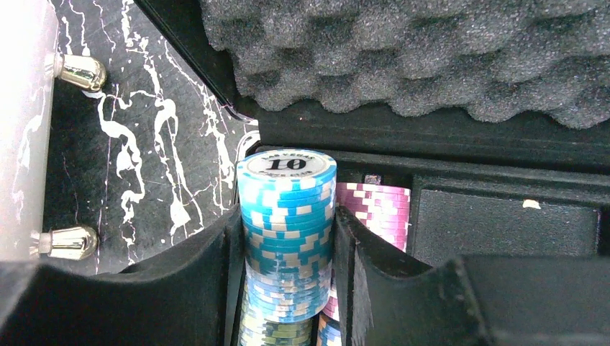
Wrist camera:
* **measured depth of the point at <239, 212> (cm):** 13.6
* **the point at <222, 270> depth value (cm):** 10.8
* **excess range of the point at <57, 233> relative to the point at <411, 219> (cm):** 4.8
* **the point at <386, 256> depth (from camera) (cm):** 8.5
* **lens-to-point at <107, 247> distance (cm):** 23.2
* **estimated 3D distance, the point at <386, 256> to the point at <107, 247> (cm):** 22.7
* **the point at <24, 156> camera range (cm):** 17.3
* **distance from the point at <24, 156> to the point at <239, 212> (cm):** 13.7
